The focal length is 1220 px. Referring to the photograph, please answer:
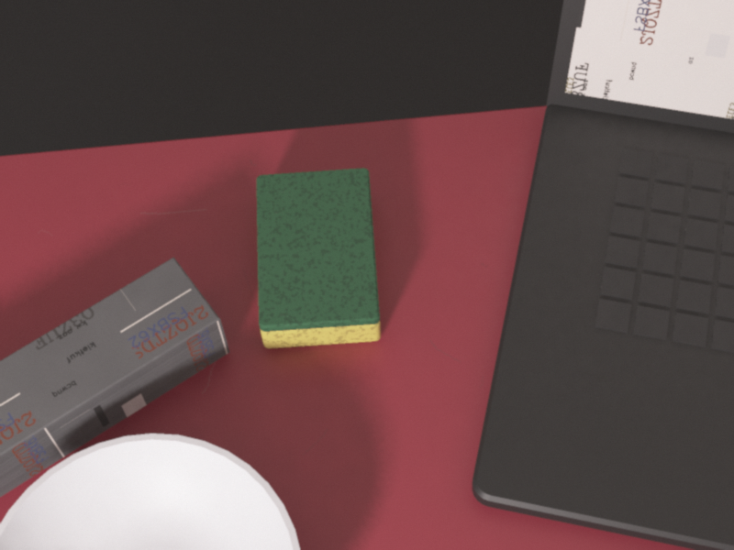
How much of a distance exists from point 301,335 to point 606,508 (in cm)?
16.9

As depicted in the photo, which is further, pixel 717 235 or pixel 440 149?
pixel 440 149

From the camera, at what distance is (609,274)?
618mm

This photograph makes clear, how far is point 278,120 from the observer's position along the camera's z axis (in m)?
1.654

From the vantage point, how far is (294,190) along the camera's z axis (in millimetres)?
636

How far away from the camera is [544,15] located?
1.733 m

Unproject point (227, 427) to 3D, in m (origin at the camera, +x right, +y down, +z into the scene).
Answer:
(-0.069, 0.075, 0.596)

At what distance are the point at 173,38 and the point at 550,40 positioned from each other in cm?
53.4

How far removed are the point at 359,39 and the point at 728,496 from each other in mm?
1254

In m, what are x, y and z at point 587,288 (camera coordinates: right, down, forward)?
(0.112, 0.007, 0.615)

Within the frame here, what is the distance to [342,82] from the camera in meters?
1.683

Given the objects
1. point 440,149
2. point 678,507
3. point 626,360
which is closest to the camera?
point 678,507

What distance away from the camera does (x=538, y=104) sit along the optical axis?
5.426 feet

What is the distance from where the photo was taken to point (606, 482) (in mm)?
563

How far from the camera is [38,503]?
54.8 centimetres

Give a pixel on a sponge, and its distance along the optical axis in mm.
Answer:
(316, 258), 614 mm

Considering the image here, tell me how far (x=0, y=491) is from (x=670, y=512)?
313 millimetres

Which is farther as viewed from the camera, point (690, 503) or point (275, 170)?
point (275, 170)
